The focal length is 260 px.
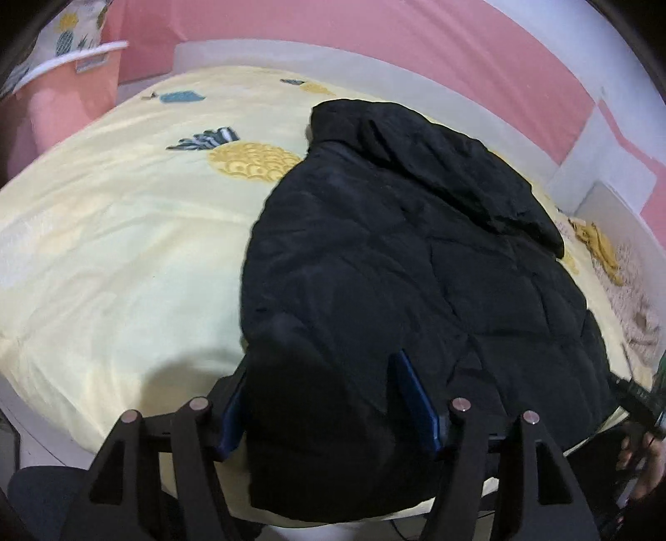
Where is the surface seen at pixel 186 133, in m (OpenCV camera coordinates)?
(-0.195, -0.208, 0.265)

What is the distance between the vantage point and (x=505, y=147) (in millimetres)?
764

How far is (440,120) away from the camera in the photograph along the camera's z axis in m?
0.75

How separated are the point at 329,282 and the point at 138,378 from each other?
0.11 m

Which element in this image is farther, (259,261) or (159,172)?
(159,172)

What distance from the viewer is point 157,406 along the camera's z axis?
0.09 meters

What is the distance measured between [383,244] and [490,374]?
0.11 m

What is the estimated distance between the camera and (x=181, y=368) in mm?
108

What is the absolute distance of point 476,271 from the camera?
181 millimetres

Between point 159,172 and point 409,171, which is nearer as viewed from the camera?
point 159,172

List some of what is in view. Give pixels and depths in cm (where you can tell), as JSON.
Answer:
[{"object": "pale yellow pineapple-print bed cover", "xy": [116, 249], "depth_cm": 13.3}, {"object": "pink tub", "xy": [79, 87]}, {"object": "black puffer jacket", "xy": [408, 258], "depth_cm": 16.3}]

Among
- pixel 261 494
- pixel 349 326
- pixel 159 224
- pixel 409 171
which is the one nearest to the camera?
pixel 261 494

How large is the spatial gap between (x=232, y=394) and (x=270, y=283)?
56 millimetres

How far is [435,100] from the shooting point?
0.69 m

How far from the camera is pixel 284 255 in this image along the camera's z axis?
0.423 ft

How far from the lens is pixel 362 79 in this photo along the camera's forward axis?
66.7 centimetres

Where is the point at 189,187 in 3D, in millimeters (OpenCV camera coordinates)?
(-125, -88, 192)

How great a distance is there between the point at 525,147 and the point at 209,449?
1.29 metres
